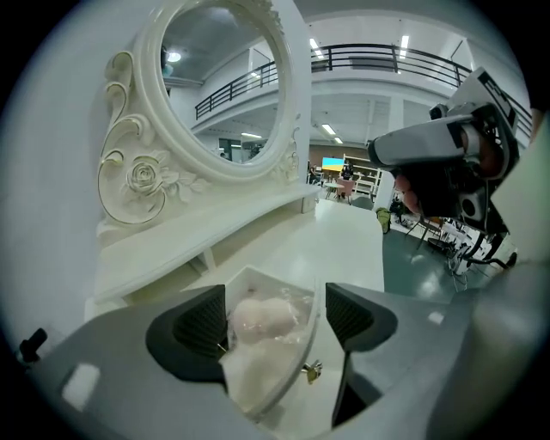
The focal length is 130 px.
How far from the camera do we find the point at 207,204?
0.283 meters

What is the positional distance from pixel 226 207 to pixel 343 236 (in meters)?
0.340

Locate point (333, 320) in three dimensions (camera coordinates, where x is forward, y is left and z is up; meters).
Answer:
(0.070, -0.038, -0.066)

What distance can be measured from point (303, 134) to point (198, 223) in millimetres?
751

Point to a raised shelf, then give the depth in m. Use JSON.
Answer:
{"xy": [215, 224], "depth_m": 0.223}

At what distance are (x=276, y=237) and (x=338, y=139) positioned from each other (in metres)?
5.022

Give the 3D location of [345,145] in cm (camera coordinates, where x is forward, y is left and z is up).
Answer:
(389.8, -240.3, 267.2)

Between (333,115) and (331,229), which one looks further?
(333,115)

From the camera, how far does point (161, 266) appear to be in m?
0.129

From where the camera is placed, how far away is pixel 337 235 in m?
0.372

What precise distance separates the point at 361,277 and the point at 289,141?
51.2 cm

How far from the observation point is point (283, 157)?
483 mm

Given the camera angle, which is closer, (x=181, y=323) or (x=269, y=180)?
(x=181, y=323)

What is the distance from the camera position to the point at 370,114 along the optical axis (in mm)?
2207

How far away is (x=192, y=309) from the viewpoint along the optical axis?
0.164ft

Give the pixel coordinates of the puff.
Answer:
[263, 316]

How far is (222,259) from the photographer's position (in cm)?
26.5

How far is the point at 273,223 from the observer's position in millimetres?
426
